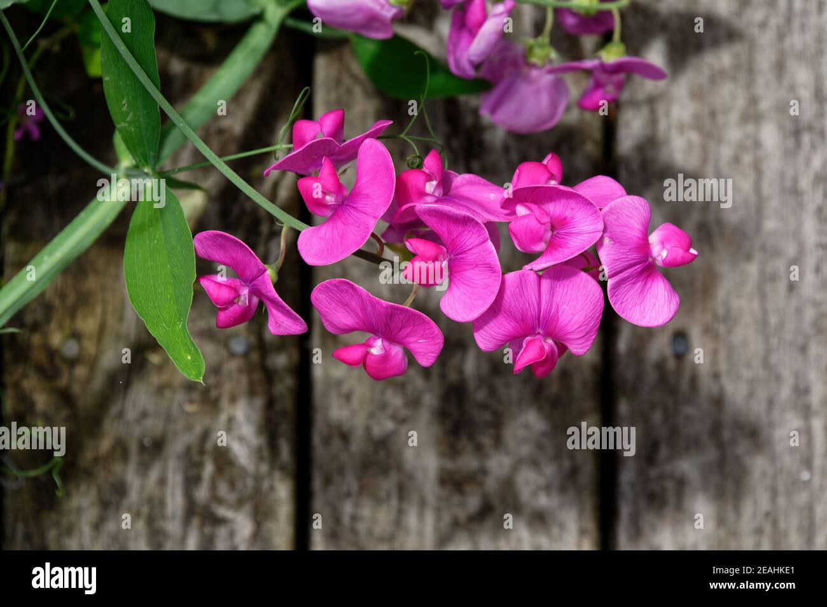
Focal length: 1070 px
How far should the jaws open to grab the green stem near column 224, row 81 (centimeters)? 0.8cm, roughly.
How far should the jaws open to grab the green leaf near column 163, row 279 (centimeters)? 1.7cm, roughly.
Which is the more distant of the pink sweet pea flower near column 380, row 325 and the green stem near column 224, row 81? The green stem, I'd say.
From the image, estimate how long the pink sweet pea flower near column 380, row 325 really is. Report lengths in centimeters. Roughly 3.3cm.
